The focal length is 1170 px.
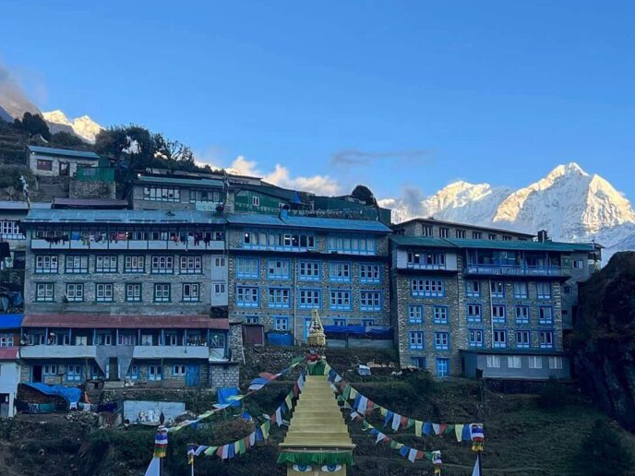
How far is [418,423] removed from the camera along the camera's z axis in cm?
2798

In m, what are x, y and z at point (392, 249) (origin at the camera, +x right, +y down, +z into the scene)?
(4.53, 0.70, 70.93)

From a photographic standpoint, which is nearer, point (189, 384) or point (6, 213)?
point (189, 384)

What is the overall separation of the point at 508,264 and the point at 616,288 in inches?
288

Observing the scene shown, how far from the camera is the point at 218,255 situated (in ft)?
224

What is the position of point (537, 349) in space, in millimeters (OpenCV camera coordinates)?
(13109, 6630, 70177)

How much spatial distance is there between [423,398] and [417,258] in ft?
36.6

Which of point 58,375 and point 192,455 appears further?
point 58,375

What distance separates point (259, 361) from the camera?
64.5 metres

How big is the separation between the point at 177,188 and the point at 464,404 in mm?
26140

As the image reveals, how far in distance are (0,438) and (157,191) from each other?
89.0ft

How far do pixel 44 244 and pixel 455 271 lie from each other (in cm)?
2434

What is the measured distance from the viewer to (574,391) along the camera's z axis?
65.9 metres

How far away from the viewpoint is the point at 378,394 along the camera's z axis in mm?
61616

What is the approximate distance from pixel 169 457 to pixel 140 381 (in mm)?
12285

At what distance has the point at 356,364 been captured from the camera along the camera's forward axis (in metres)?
65.8

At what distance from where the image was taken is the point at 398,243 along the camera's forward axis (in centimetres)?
7007

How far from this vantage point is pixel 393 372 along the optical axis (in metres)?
65.8

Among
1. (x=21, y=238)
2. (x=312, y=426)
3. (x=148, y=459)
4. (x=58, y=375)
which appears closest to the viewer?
(x=312, y=426)

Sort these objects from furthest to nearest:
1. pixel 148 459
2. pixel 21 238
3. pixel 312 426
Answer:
1. pixel 21 238
2. pixel 148 459
3. pixel 312 426

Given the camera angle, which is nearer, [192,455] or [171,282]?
[192,455]

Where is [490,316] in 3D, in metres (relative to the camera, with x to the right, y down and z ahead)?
(10.42, 4.76, 70.89)

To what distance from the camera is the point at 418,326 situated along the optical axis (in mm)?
69156
